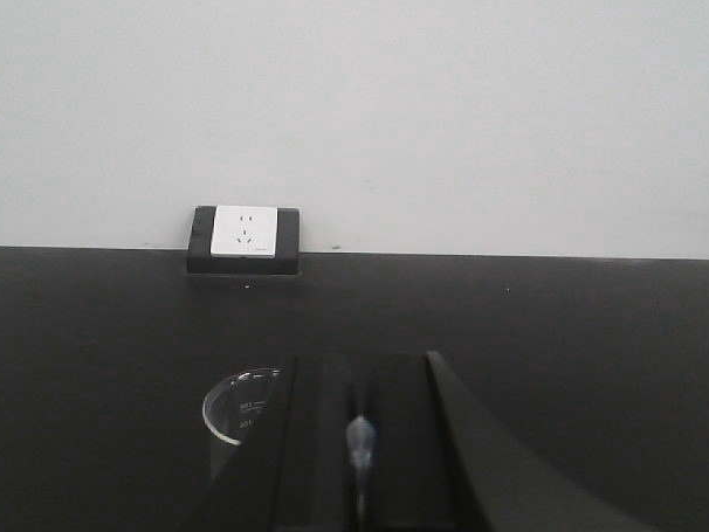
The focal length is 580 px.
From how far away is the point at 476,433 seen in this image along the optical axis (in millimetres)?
88

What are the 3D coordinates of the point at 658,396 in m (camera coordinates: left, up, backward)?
(-0.286, -0.123, -0.553)

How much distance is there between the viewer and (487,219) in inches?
34.59

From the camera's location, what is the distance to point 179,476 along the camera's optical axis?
428 mm

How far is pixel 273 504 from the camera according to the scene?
2.94 inches

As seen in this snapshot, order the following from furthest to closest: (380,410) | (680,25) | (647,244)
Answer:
(647,244) > (680,25) > (380,410)

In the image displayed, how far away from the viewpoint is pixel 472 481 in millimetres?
75

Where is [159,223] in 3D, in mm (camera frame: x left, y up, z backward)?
(284, 62, -846)

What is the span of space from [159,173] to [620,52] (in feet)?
2.181

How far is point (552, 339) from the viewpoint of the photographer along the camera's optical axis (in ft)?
2.135

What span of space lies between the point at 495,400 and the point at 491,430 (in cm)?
46.9

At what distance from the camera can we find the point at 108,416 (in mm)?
488

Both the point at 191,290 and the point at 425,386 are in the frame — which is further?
the point at 191,290

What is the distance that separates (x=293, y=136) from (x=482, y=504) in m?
0.775

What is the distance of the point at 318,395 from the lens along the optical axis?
10.0cm

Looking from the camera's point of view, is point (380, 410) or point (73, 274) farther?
point (73, 274)

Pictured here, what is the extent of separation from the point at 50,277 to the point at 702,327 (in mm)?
806

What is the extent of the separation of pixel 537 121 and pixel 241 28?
16.90 inches

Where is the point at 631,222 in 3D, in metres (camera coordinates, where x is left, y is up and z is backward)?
(-0.429, 0.067, -0.897)

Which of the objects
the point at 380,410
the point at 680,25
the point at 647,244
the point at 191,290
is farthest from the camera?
the point at 647,244

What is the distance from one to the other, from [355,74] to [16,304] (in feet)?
1.658

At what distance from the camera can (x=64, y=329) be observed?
2.047 feet
